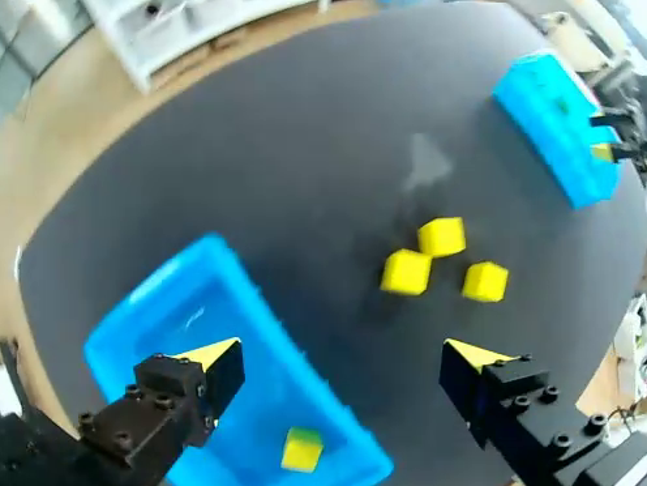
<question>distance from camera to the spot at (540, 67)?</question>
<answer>28.2 cm</answer>
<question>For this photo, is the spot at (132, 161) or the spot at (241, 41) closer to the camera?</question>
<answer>the spot at (132, 161)</answer>
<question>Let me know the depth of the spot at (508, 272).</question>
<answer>25.8 cm</answer>
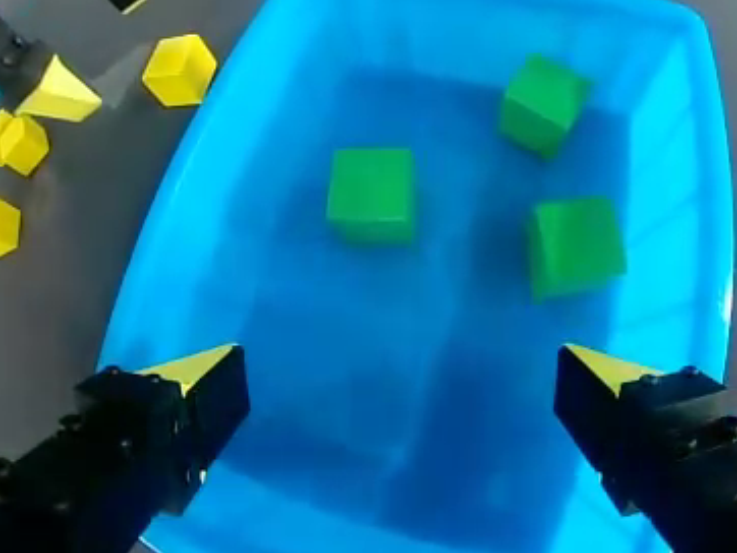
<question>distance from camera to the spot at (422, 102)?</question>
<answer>18.9 cm</answer>
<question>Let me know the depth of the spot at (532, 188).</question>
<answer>17.1 cm</answer>
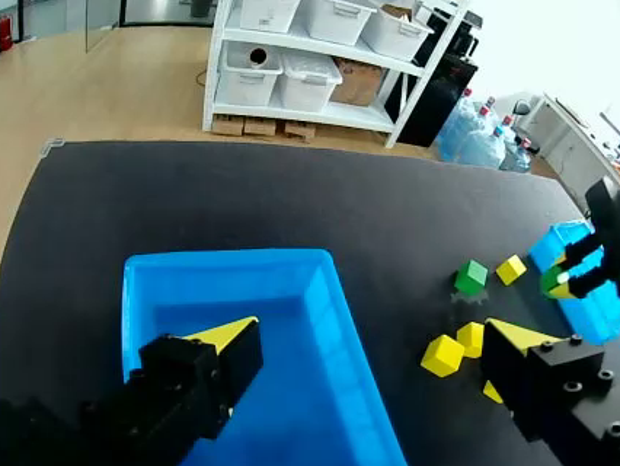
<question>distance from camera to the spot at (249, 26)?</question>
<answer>111.6 cm</answer>
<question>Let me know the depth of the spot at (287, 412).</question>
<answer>23.1 cm</answer>
